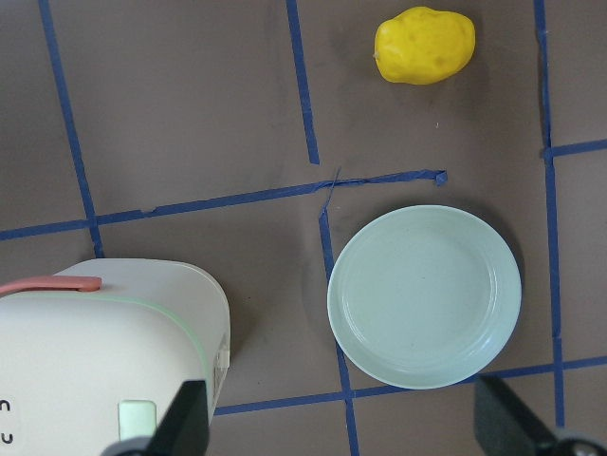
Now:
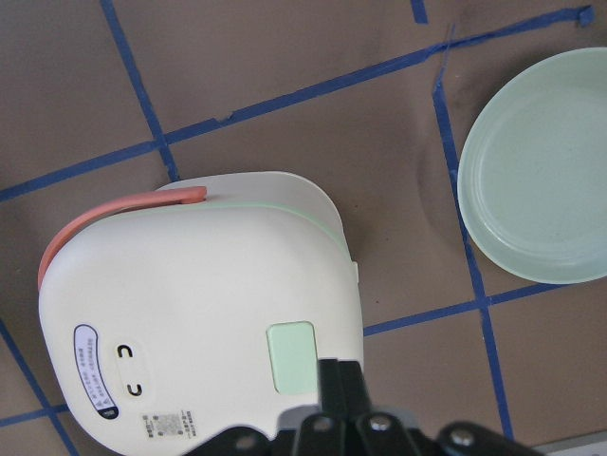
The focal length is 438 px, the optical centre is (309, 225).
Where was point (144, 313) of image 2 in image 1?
[24, 377]
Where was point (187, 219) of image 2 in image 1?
[74, 307]
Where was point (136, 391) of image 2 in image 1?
[7, 440]
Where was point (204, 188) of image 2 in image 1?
[99, 279]
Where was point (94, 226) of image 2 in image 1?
[2, 300]
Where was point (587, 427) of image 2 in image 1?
out of view
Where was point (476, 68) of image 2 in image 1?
[354, 204]
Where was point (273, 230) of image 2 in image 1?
[138, 325]
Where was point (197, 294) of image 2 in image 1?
[69, 367]
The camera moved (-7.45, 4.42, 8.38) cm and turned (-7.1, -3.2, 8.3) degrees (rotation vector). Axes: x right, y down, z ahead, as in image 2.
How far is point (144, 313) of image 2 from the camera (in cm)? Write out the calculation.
Same point in image 1: (24, 377)
Lens distortion: small
Without the rotation = (24, 377) rotated by (7.1, 3.2, -8.3) degrees = (87, 349)
Disparity in x = 87 - 144 = -57 px
Pixels from centre = 87 - 309 = -222 px
Depth = (focal length × move right - pixels from centre × move ahead) / disparity = (438 × (-7.45) - (-222) × 8.38) / (-57) = (-3263.1 - (-1860.36)) / (-57) = -1402.74 / (-57) = 24.6 cm
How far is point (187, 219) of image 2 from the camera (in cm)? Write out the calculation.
Same point in image 1: (74, 307)
Lens distortion: small
Without the rotation = (74, 307) rotated by (7.1, 3.2, -8.3) degrees = (118, 280)
Disparity in x = 118 - 187 = -69 px
Pixels from centre = 118 - 309 = -191 px
Depth = (focal length × move right - pixels from centre × move ahead) / disparity = (438 × (-7.45) - (-191) × 8.38) / (-69) = (-3263.1 - (-1600.58)) / (-69) = -1662.52 / (-69) = 24.1 cm
